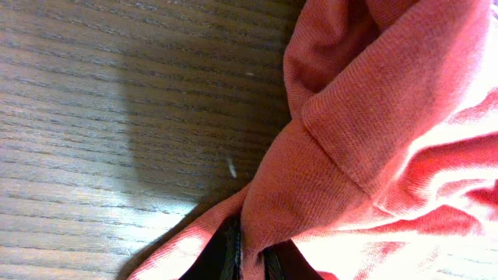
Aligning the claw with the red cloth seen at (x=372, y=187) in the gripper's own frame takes 39 mm to the right and 24 mm up.
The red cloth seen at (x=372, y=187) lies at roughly 79 mm from the camera.
